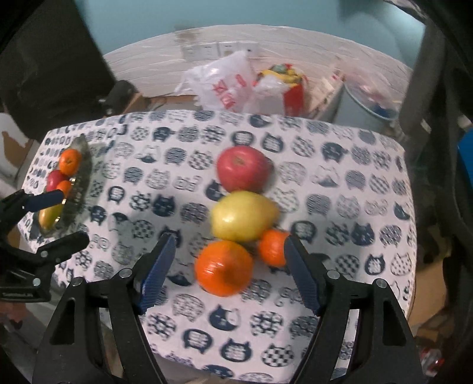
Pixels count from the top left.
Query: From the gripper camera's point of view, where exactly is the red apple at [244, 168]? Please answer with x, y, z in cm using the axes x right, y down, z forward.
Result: (1.9, -2.7, 21.9)
